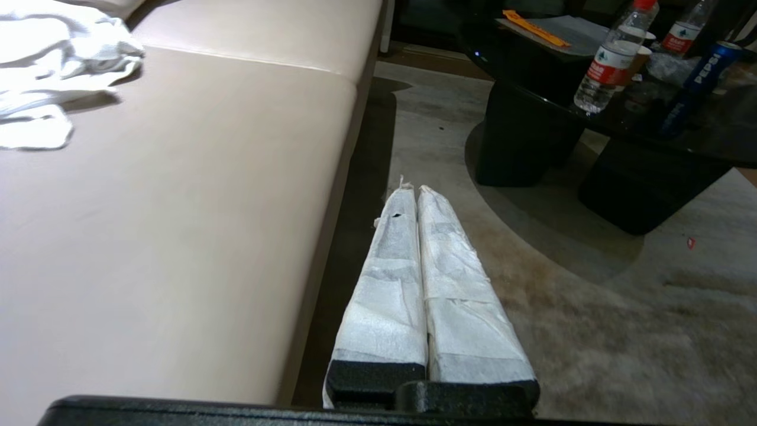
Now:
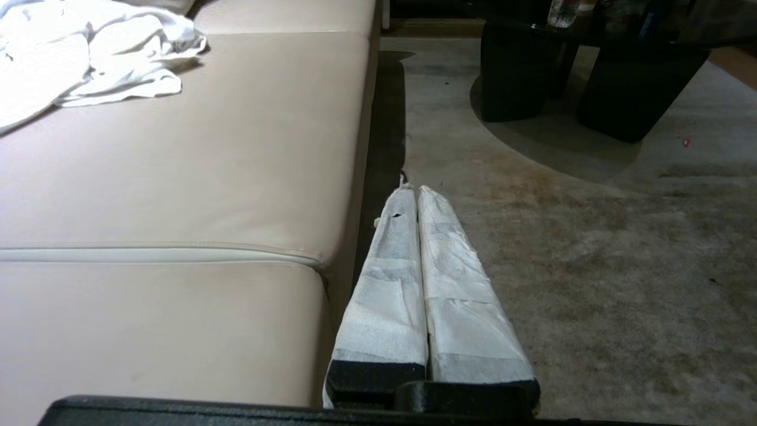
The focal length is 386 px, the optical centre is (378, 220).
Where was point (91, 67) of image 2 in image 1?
out of view
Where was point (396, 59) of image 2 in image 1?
[390, 90]
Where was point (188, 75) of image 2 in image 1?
[92, 114]
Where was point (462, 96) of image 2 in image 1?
[456, 147]
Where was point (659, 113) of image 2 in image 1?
[671, 212]
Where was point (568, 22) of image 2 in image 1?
[598, 108]
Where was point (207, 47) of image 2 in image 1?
[136, 72]
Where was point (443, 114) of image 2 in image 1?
[433, 167]
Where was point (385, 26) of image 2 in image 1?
[383, 49]
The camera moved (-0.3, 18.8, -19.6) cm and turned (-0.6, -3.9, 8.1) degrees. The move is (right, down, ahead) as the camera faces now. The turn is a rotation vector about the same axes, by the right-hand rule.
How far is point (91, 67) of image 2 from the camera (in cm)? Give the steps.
Match in image 1: out of view, so can't triangulate
Estimated depth ~ 72.3 cm
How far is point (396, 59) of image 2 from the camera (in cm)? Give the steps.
Match in image 1: (390, 90)
Lens distortion: small
Without the rotation = (390, 90) rotated by (0.6, 3.9, -8.1) degrees = (398, 83)
Disparity in y = 83 - 59 = 24 px
Pixels from centre = 83 - 220 = -137 px
Depth = (focal length * move down - pixels from centre * move ahead) / disparity = (386 * 18.8 - (-137) * (-19.6)) / 24 = (7256.8 - 2685.2) / 24 = 4571.6 / 24 = 190.5 cm
